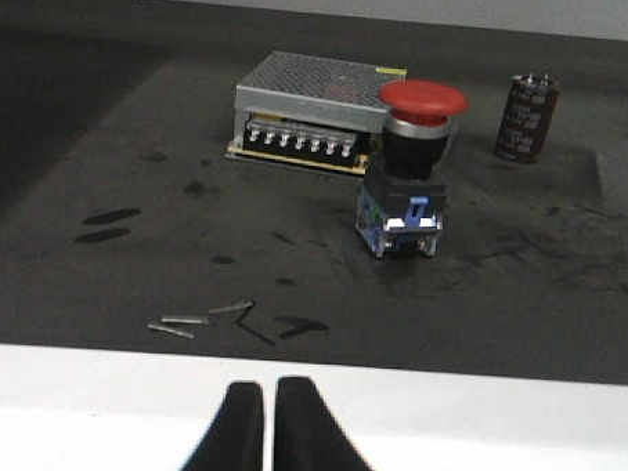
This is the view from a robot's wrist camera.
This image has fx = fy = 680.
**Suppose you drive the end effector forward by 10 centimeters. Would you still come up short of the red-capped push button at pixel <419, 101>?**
yes

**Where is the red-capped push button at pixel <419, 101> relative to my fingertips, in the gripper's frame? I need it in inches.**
2.7 right / 1.0 up / 7.7 forward

